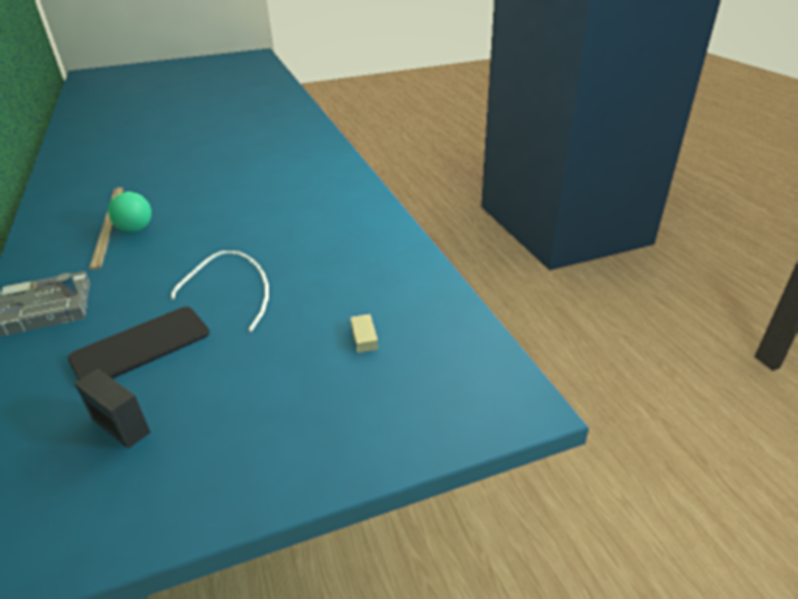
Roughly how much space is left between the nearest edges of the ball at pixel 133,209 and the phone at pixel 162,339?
about 25.1 cm
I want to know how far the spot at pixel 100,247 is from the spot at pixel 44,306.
about 18.0 cm
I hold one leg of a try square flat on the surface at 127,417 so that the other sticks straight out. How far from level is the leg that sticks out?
about 0 deg
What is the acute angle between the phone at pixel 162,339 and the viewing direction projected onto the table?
about 53 deg
